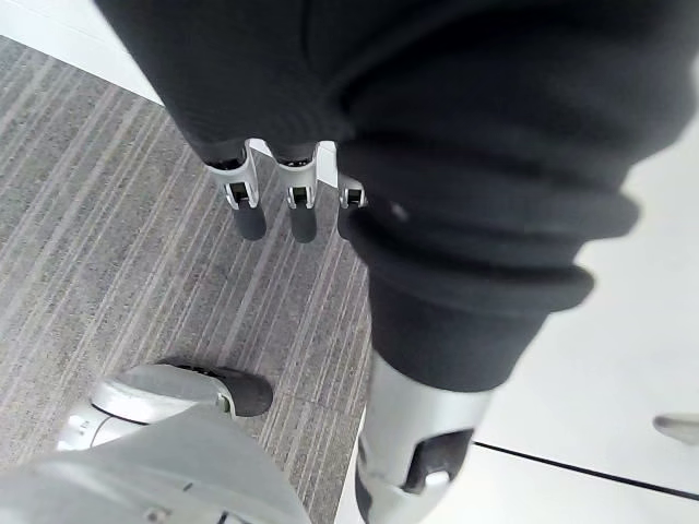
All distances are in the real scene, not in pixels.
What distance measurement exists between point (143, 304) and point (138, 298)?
12mm

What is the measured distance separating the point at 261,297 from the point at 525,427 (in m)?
0.448

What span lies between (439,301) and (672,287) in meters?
0.221

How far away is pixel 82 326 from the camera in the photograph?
0.494 metres

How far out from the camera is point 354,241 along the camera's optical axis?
0.072 m

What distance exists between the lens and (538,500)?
230 mm

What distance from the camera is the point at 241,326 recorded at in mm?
562

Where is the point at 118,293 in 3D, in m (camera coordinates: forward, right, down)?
(0.518, -0.376, 0.035)

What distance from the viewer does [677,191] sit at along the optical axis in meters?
0.214

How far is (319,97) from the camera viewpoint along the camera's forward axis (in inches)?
2.65

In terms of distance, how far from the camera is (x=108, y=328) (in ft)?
1.652

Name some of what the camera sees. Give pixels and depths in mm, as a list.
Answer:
- floor (108,218): 538 mm

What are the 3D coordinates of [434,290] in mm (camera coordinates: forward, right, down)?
(60, 14, 4)

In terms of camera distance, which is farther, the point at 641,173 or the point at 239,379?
the point at 239,379

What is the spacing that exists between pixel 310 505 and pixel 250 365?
247mm

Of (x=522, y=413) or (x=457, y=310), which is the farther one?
(x=522, y=413)

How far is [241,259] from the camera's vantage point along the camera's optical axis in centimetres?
58.7

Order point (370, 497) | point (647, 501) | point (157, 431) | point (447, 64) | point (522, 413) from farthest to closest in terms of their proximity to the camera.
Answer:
1. point (522, 413)
2. point (157, 431)
3. point (647, 501)
4. point (370, 497)
5. point (447, 64)
